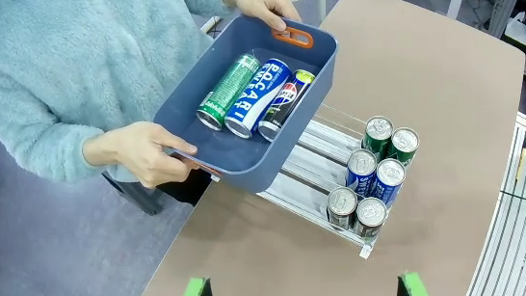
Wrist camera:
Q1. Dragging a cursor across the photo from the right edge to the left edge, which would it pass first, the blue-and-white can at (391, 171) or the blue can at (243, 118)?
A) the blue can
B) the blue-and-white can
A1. B)

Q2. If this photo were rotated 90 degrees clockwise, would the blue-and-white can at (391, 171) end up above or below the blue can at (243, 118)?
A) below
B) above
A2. A)

